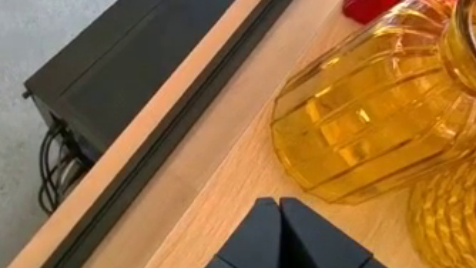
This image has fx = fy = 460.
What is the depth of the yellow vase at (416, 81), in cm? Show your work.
True span ~ 5.2 cm
Edge pixels: (387, 11), (450, 161)
Span in the image = sqrt((450 - 387)**2 + (161 - 11)**2) = 163 px
Distance = focal length * true span / span in the image = 460 * 5.2 / 163 = 14.7 cm
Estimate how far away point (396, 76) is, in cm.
13.9
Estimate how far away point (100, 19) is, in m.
0.745
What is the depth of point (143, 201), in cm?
32.9
